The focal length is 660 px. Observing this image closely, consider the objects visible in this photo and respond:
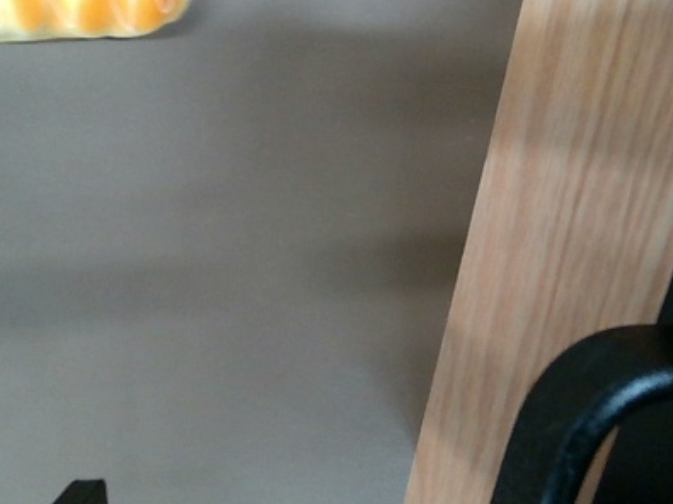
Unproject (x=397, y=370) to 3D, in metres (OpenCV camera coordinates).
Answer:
(0.039, 0.075, 0.419)

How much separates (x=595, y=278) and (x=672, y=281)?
0.029 m

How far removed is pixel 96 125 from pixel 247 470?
231 mm

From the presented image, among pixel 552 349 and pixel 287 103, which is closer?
pixel 552 349

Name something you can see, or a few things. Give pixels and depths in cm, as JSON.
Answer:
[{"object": "handle", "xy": [542, 436], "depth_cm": 12.3}]

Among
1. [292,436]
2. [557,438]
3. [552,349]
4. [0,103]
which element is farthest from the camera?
[292,436]

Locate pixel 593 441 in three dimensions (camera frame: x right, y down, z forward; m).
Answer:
(0.046, 0.034, 0.117)

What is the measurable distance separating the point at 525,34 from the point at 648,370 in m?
0.128

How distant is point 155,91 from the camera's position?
319 mm

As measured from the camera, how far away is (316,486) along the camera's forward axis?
1.437 ft

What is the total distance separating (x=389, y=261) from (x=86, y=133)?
0.584ft

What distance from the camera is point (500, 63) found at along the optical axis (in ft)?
1.177

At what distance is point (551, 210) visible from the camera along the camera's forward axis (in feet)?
0.600

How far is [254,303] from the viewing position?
37.6 centimetres

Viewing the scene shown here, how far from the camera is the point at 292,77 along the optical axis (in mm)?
334

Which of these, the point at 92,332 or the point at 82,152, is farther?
the point at 92,332

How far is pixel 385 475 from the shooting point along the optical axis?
0.451 meters

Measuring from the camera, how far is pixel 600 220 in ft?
0.533
